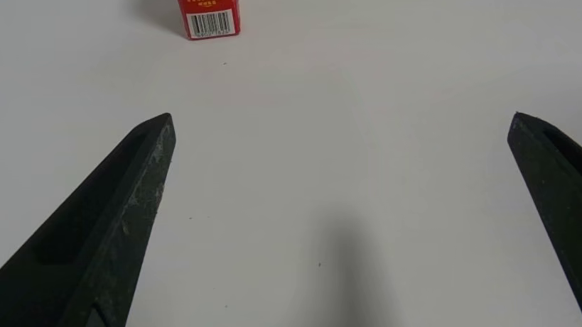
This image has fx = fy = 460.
**Question:** Taking 0.44 m as the threshold, is the spot at pixel (363,86) beyond it from the camera?
**Answer:** Nope

**Question:** The spot at pixel (81,255) and the spot at pixel (175,288): which is further from the camera? Answer in a sentence.
**Answer:** Between the spot at pixel (81,255) and the spot at pixel (175,288), the object deeper in the scene is the spot at pixel (175,288).

**Question:** Depth-wise, how much farther is the spot at pixel (343,172) than the spot at pixel (336,290)? Report lengths in meters. Answer in a sentence.
**Answer:** The difference in camera distance, the spot at pixel (343,172) minus the spot at pixel (336,290), is 0.037 m.

**Question:** Give an estimate of the distance between the spot at pixel (363,86) and the spot at pixel (34,56). Report lengths in meters. Answer in a sentence.
**Answer:** distance from the spot at pixel (363,86) to the spot at pixel (34,56) is roughly 0.209 m

**Question:** Range to the spot at pixel (509,188)? Report lengths in meters. Answer in a sentence.
**Answer:** By my estimate, the spot at pixel (509,188) is 0.217 m from the camera.

**Question:** From the camera, how far is the spot at pixel (34,56)? Report lengths in meters. Answer in a sentence.
**Answer:** Measured from the camera, the spot at pixel (34,56) is 0.290 m away.

**Question:** Please estimate how far the spot at pixel (343,172) lies from the spot at pixel (509,188). Report lengths in meters. Answer in a sentence.
**Answer:** The distance from the spot at pixel (343,172) to the spot at pixel (509,188) is 0.079 m.

